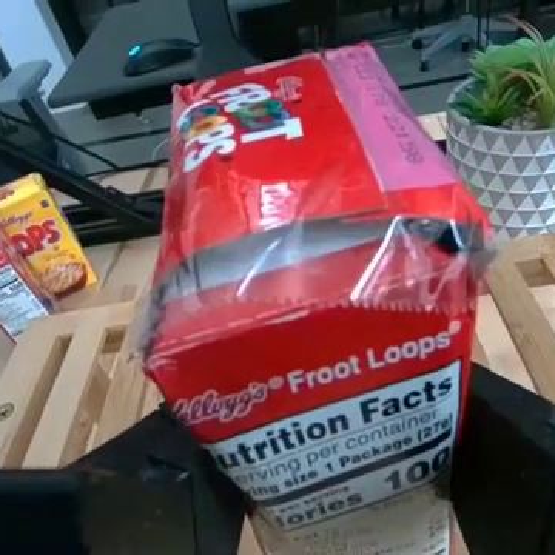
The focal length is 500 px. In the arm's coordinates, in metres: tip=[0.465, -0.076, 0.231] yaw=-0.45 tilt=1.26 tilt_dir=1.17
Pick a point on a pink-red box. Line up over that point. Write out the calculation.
Pink-red box: at (312, 262)
Going straight down, the gripper lands at: (347, 362)
Error right in the image ≈ -0.001 m
Error up in the image ≈ -0.028 m, ignoring height (the point only appears above the landing spot because of the viewpoint)
Image right, in the arm's axes = (cos(yaw), sin(yaw)) = (cos(-0.45), sin(-0.45)) = (0.900, -0.435)
Image up, in the arm's axes = (-sin(yaw), cos(yaw)) = (0.435, 0.900)
Move = error right × image right + error up × image up = -0.001 × (0.900, -0.435) + (-0.028) × (0.435, 0.900) = (-0.013, -0.025) m
Goal = tip + move = (0.465, -0.076) + (-0.013, -0.025) = (0.452, -0.101) m
Length of the move = √((-0.013)² + (-0.025)²) = 0.028 m
Lined up before moving (within 0.02 m)? 0.028 ≥ 0.02, so no
